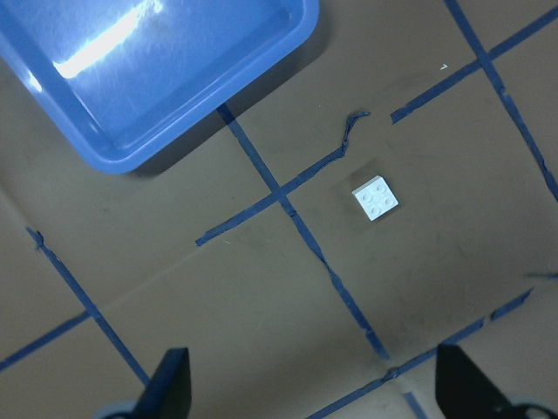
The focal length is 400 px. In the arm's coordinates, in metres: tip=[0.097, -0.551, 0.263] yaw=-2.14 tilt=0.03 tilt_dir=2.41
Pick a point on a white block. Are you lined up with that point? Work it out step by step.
White block: pixel (375, 195)
Going straight down, the gripper lands at: (294, 235)
Offset right in the image ~ 0.080 m
Offset up in the image ~ 0.042 m
Image right, in the arm's axes = (cos(yaw), sin(yaw)) = (cos(-2.14), sin(-2.14)) = (-0.539, -0.842)
Image up, in the arm's axes = (-sin(yaw), cos(yaw)) = (0.842, -0.539)
Move = offset right * image right + offset up * image up = 0.080 * (-0.539, -0.842) + 0.042 * (0.842, -0.539) = (-0.008, -0.090) m
Target = tip + move = (0.097, -0.551) + (-0.008, -0.090) = (0.089, -0.641) m
Distance to move = sqrt((-0.008)**2 + (-0.090)**2) = 0.090 m
Lined up (within 0.02 m)? 0.090 >= 0.02, so no
